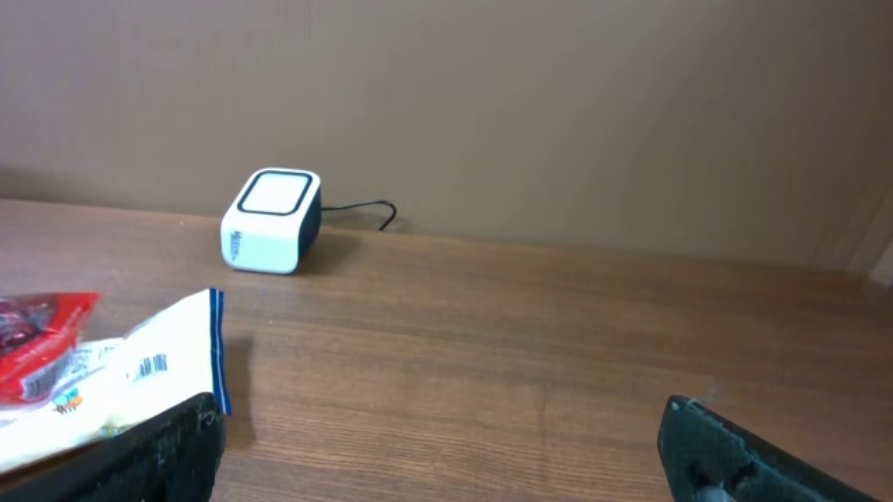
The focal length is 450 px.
### First claim: the white barcode scanner near [271, 222] is nearer the camera than the printed barcode near [154, 364]. Second claim: the printed barcode near [154, 364] is nearer the camera than the white barcode scanner near [271, 222]. Which is true, the first claim or the second claim?
the second claim

### If a depth cutoff kept only the closer of the printed barcode near [154, 364] and the white barcode scanner near [271, 222], would the printed barcode near [154, 364] be kept?
yes

### In which direction, right or left, would the printed barcode near [154, 364] travel across the frame if it were taken away from the middle?
left

